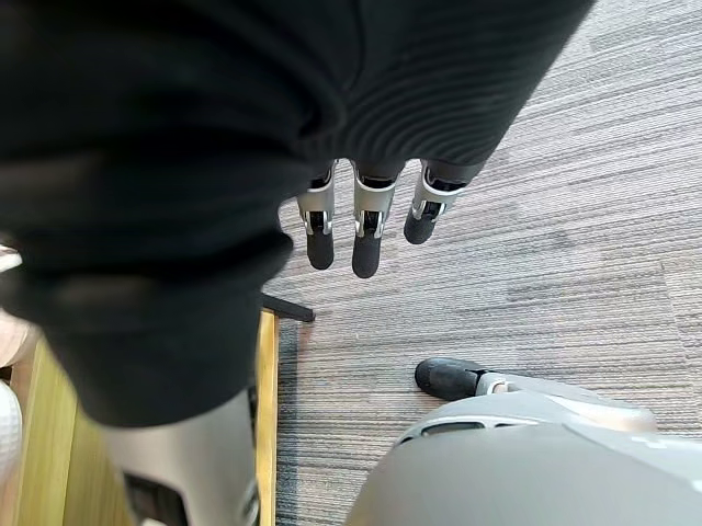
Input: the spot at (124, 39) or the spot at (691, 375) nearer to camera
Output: The spot at (124, 39).
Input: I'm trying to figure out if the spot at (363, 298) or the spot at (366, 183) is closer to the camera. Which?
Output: The spot at (366, 183).
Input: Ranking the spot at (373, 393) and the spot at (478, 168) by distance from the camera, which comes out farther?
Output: The spot at (373, 393).
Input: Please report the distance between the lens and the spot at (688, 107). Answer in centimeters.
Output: Approx. 48.1 centimetres.
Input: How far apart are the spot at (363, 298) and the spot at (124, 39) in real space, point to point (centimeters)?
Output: Approx. 61.1 centimetres.
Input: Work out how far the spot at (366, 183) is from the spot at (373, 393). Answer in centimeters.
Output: Approx. 52.6 centimetres.
